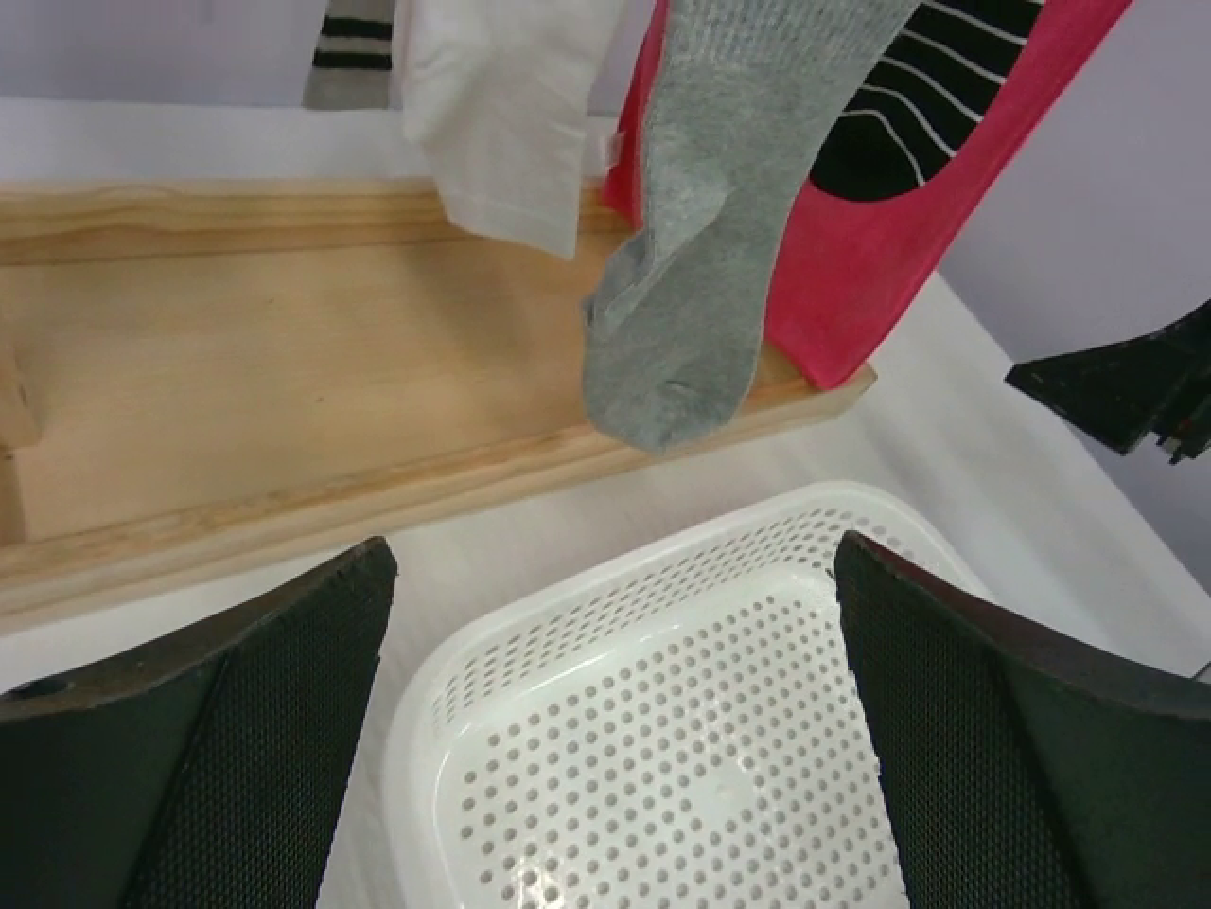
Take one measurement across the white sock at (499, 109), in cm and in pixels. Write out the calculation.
Real size ≈ 7.8 cm
Opposite edges: (404, 90), (585, 127)
Size in pixels = √((585 − 404)² + (127 − 90)²) = 185 px
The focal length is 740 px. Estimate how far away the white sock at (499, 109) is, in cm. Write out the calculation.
Depth = focal length × real size ÷ size in pixels = 740 × 7.8 ÷ 185 = 31.2 cm
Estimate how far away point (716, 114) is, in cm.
18.3
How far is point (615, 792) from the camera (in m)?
0.380
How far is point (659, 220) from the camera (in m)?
0.186
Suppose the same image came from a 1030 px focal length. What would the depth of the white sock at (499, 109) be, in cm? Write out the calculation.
Depth = focal length × real size ÷ size in pixels = 1030 × 7.8 ÷ 185 = 43.4 cm
